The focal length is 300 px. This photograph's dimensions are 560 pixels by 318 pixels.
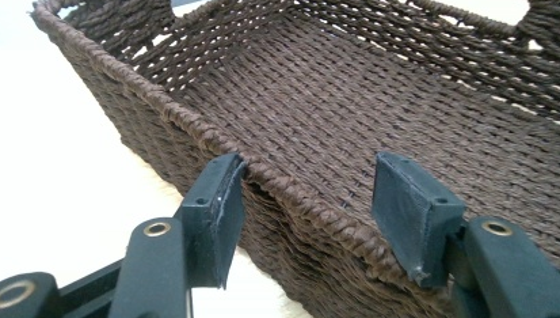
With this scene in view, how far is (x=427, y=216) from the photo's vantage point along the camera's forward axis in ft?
0.233

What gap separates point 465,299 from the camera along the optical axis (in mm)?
65

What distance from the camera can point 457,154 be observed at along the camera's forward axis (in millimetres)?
256

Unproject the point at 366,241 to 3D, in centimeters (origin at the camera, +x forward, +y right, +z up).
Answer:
(8.8, 2.6, -2.5)

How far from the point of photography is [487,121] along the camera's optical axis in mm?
277

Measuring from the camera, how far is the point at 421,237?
73 millimetres

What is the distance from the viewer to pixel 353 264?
0.100m

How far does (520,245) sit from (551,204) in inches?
9.23

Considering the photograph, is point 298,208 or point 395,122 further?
point 395,122

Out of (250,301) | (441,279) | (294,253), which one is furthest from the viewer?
(250,301)

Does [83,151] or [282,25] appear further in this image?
[282,25]

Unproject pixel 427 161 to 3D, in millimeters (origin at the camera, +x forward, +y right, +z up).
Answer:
(252, 127, -2)

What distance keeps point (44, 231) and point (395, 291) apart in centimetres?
24.4

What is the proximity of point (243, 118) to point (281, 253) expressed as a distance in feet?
0.488

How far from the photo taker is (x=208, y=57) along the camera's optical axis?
30.9cm

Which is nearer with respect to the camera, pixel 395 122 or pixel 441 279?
pixel 441 279

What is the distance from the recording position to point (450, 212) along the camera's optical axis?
70mm

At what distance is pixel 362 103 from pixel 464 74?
11.5 cm

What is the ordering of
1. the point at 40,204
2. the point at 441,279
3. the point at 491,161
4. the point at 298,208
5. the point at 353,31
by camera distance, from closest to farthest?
the point at 441,279 < the point at 298,208 < the point at 40,204 < the point at 491,161 < the point at 353,31

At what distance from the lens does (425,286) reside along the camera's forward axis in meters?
0.076

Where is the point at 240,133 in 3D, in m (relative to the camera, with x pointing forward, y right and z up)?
(0.267, -0.036, 0.023)

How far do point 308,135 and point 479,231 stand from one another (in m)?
0.207

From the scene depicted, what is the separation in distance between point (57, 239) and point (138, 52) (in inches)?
6.54
